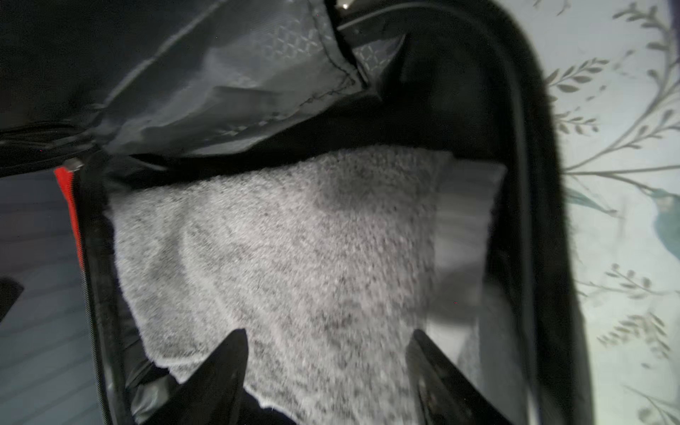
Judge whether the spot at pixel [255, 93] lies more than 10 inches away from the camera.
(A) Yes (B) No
B
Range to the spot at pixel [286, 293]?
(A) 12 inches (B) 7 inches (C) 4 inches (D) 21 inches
B
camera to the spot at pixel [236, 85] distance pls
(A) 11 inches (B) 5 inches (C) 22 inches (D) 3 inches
B
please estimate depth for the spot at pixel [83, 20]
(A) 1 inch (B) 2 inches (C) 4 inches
C
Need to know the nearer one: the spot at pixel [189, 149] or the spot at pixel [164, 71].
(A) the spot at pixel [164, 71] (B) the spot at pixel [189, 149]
A
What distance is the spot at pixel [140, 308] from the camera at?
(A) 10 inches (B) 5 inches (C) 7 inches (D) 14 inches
A
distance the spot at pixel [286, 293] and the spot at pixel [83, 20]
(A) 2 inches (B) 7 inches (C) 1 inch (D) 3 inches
B
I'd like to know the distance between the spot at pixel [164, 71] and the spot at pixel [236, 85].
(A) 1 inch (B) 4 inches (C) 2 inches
C
